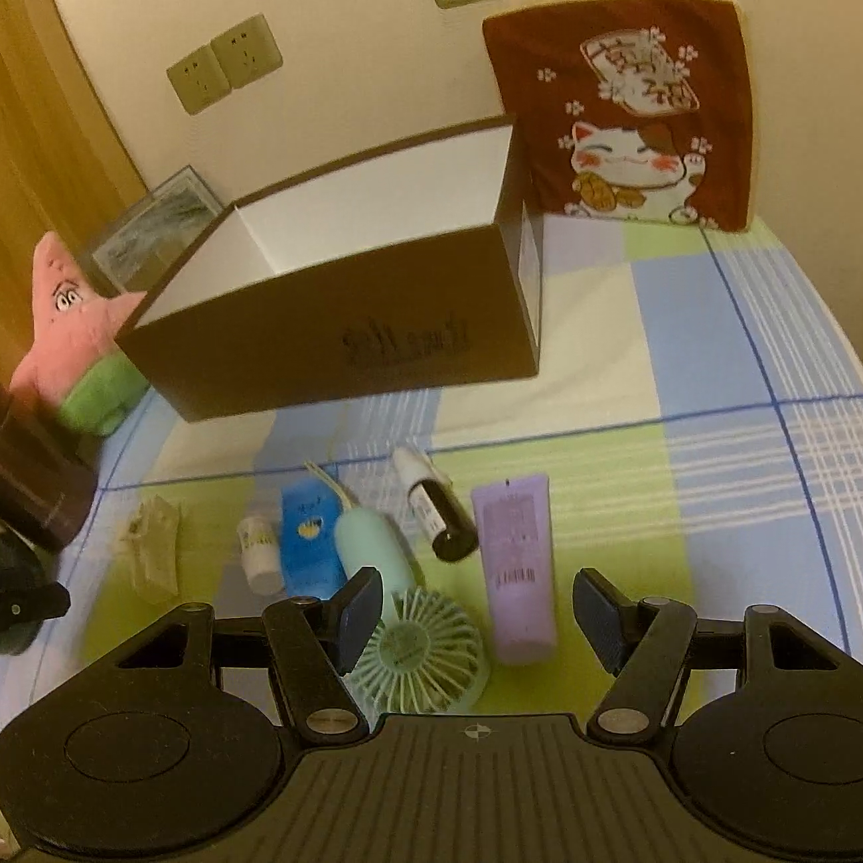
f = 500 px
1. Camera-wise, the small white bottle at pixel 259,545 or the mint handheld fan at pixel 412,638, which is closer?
Closer: the mint handheld fan
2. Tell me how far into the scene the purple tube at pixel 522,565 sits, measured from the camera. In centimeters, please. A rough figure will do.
Estimated at 23 centimeters.
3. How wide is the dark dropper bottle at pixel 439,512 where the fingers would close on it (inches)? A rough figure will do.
Around 1 inch across.
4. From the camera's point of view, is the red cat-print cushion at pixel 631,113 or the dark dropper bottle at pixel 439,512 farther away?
The red cat-print cushion is further away.
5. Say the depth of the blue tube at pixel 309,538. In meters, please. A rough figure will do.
Its depth is about 0.30 meters.
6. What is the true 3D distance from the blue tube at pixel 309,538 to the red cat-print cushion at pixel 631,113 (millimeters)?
My estimate is 421 millimeters.
